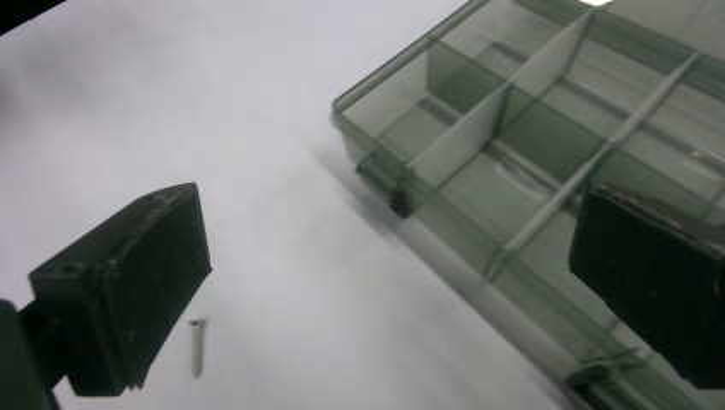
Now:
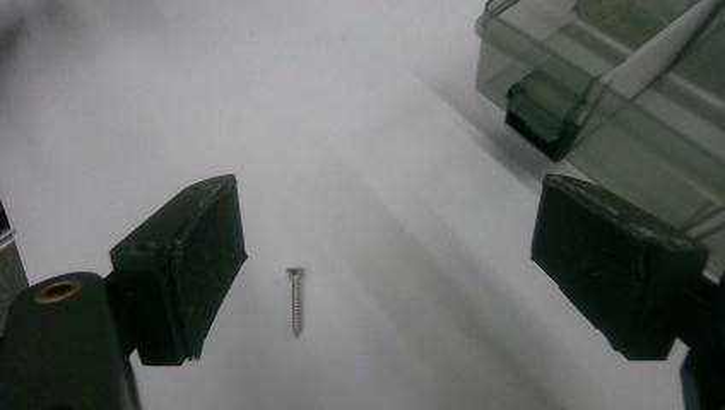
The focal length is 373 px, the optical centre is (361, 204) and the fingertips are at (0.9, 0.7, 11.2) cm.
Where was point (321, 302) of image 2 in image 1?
[219, 347]
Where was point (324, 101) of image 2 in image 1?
[227, 172]
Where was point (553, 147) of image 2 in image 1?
[396, 210]
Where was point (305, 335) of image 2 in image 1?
[203, 377]
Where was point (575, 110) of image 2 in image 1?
[400, 185]
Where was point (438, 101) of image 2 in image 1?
[320, 170]
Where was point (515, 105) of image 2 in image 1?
[363, 179]
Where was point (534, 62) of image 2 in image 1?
[369, 149]
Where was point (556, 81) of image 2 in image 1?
[381, 164]
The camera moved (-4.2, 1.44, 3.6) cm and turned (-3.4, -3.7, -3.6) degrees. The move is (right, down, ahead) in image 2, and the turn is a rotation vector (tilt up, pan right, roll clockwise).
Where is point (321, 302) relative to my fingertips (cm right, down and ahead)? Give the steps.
In image 1: (219, 347)
Lens distortion: small
Without the rotation = (219, 347) rotated by (3.4, 3.7, 3.6) degrees = (241, 311)
Disparity in x = 241 − 321 = -80 px
Pixels from centre = 241 − 361 = -120 px
Depth = (focal length × move right − pixels from centre × move ahead) ÷ disparity = (373 × (-4.2) − (-120) × 3.6) ÷ (-80) = (-1566.6 − (-432)) ÷ (-80) = -1134.6 ÷ (-80) = 14.2 cm
Right of the camera = (x − centre x) × depth ÷ focal length = (321 − 361) × 14.2 ÷ 373 = -1.5 cm
Down from the camera = (y − centre y) × depth ÷ focal length = (302 − 204) × 14.2 ÷ 373 = 3.7 cm
Offset = (right, down, depth) − fingertips = (-1.5, 3.7, 14.2) − (0.9, 0.7, 11.2) = (-2.4, 3.0, 3.0) cm
Is that point where the fingertips would close? no
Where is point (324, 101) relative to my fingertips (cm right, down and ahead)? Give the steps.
In image 1: (227, 172)
Lens distortion: small
Without the rotation = (227, 172) rotated by (3.4, 3.7, 3.6) degrees = (256, 143)
Disparity in x = 256 − 324 = -68 px
Pixels from centre = 256 − 361 = -105 px
Depth = (focal length × move right − pixels from centre × move ahead) ÷ disparity = (373 × (-4.2) − (-105) × 3.6) ÷ (-68) = (-1566.6 − (-378)) ÷ (-68) = -1188.6 ÷ (-68) = 17.5 cm
Right of the camera = (x − centre x) × depth ÷ focal length = (324 − 361) × 17.5 ÷ 373 = -1.7 cm
Down from the camera = (y − centre y) × depth ÷ focal length = (101 − 204) × 17.5 ÷ 373 = -4.8 cm
Offset = (right, down, depth) − fingertips = (-1.7, -4.8, 17.5) − (0.9, 0.7, 11.2) = (-2.6, -5.5, 6.3) cm
Is that point where the fingertips would close? no
